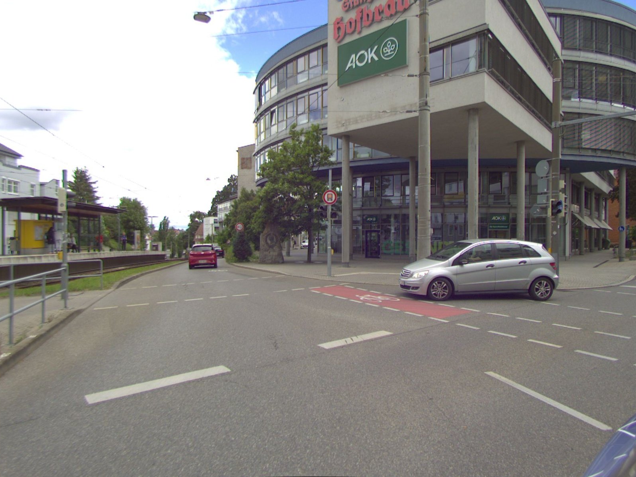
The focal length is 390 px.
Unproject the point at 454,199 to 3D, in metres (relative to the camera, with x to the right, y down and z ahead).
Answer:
(10.38, -2.86, 30.22)

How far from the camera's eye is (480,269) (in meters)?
10.4

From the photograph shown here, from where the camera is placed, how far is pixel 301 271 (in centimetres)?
1799

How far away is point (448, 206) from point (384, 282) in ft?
61.4

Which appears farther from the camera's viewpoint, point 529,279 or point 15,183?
point 15,183

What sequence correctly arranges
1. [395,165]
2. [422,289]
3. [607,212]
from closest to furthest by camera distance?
[422,289]
[395,165]
[607,212]

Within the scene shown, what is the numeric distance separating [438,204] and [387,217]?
4145mm

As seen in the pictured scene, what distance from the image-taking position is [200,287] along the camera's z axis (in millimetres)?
12703

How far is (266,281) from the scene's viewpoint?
14609 mm

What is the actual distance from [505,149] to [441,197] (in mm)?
6225

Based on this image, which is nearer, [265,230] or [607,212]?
[265,230]

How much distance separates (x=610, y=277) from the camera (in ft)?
52.1

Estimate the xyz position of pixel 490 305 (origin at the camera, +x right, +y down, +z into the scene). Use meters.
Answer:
(4.03, 1.51, 9.28)

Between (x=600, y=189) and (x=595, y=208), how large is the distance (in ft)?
21.2

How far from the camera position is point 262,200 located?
26.3 m

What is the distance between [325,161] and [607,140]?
2008 centimetres

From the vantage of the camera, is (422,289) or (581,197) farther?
(581,197)

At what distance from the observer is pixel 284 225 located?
89.8ft

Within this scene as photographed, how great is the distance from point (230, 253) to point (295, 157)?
10077mm

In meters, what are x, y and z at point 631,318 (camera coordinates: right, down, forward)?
(6.05, 1.50, 7.71)

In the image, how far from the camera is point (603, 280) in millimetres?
14970

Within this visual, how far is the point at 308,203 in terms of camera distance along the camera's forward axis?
26.4m

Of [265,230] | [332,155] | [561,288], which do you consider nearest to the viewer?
[561,288]
